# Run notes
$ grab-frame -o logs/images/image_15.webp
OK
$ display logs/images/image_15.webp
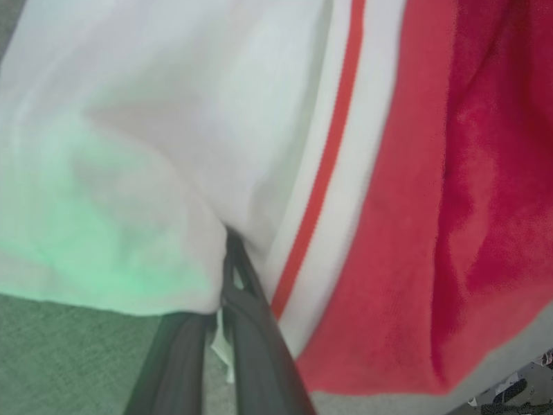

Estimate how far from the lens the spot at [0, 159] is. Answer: 0.071 m.
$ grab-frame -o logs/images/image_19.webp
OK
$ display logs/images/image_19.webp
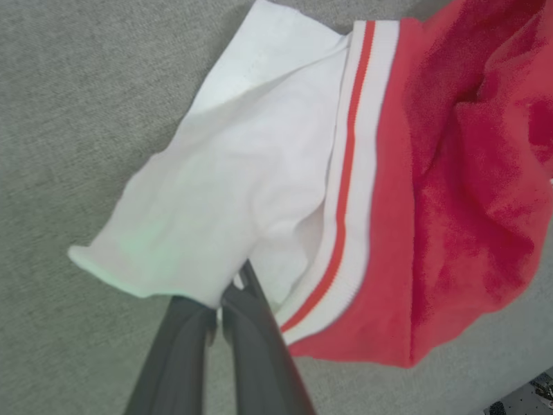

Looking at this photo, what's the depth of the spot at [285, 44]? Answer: 0.145 m.
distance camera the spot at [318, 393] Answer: 0.174 m.
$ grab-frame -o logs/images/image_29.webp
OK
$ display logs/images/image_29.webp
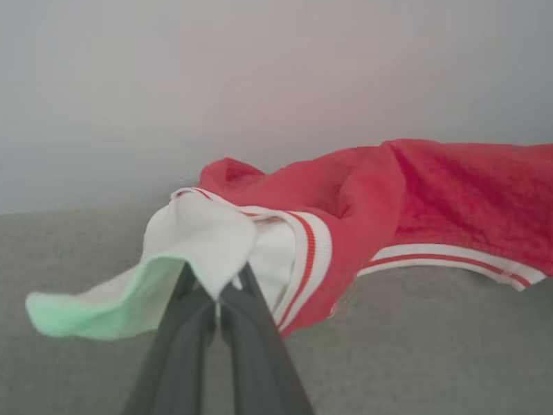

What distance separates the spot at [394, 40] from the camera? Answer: 0.374 m.
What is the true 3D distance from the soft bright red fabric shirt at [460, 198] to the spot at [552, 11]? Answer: 0.292 m.
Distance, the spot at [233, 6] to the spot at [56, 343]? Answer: 0.311 m.
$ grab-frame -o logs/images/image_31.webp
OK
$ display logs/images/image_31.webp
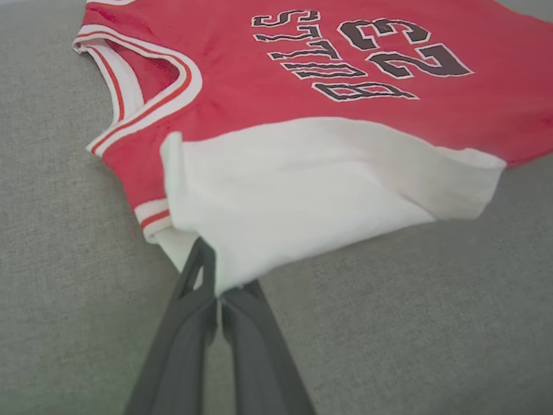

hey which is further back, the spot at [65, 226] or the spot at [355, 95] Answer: The spot at [355, 95].
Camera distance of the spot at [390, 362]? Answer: 0.181 m.
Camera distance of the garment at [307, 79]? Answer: 0.247 m.
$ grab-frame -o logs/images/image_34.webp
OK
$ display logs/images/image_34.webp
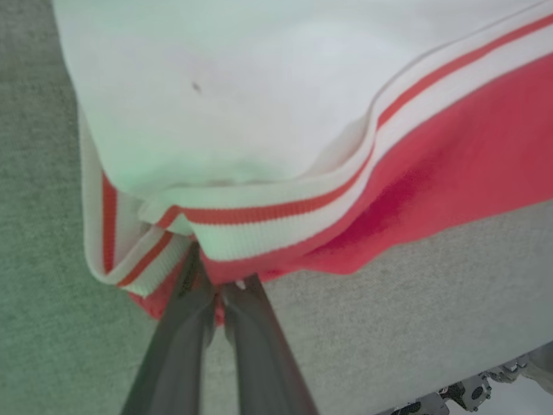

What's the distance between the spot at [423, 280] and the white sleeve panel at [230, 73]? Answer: 0.114 m.
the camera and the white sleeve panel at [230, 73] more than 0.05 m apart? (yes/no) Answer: Yes.
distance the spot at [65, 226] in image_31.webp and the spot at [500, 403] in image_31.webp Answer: 0.247 m.
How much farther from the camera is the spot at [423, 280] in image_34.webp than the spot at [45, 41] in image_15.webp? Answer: 0.077 m.
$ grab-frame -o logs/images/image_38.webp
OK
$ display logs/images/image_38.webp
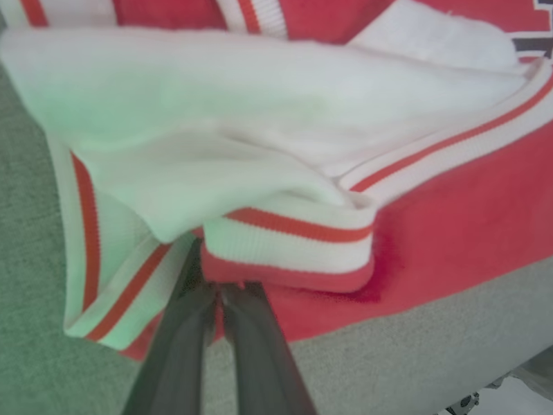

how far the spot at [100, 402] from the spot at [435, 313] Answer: 0.145 m.
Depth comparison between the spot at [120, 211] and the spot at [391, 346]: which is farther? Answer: The spot at [391, 346].
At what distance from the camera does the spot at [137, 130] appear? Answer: 0.074 m.
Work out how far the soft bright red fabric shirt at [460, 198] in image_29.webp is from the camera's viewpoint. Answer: 0.242 m.
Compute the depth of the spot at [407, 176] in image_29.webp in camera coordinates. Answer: 0.244 m.
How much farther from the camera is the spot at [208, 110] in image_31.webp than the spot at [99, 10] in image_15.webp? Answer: 0.142 m.
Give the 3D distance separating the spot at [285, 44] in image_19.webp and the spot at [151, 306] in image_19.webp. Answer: 0.126 m.
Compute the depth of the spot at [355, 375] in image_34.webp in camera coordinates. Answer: 0.153 m.
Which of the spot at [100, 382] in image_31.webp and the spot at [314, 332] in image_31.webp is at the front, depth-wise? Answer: The spot at [100, 382] in image_31.webp.
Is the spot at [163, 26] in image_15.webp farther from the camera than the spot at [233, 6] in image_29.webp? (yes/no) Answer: No.
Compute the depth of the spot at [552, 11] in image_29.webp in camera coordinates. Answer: 0.373 m.
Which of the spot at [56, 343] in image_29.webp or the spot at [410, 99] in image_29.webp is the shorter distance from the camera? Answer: The spot at [56, 343] in image_29.webp.
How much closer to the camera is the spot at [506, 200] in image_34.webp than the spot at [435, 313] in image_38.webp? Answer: 0.026 m.
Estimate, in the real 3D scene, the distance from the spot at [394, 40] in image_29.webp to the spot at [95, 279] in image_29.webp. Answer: 0.371 m.
